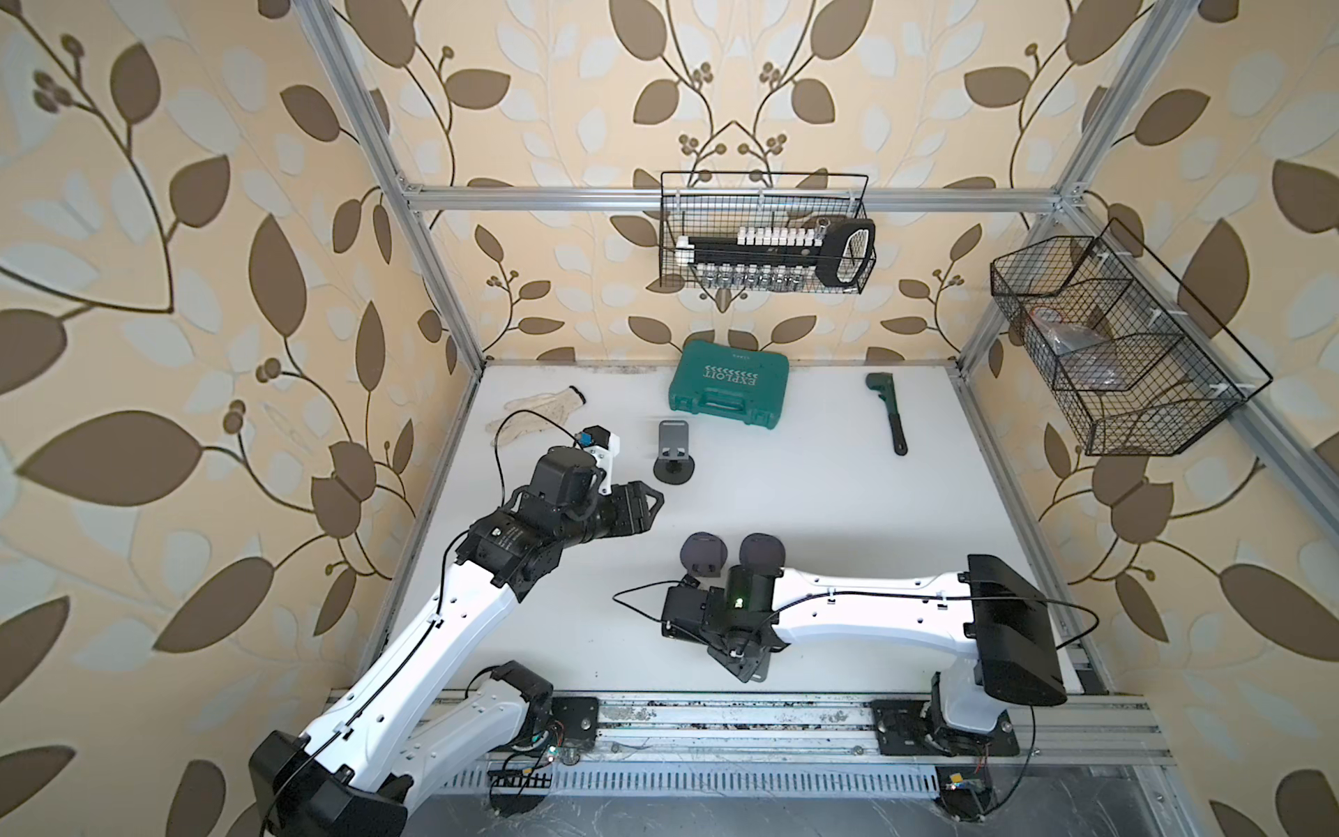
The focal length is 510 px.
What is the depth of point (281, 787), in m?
0.375
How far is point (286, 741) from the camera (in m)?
0.397
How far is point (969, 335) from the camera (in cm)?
119.3
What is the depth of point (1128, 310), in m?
0.765
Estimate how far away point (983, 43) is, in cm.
76.2
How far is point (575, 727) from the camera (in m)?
0.750
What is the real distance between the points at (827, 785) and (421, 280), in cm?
113.1
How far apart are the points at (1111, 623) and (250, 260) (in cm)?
135.9
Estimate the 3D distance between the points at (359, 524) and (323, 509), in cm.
10.9
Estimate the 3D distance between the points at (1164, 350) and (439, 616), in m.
0.949
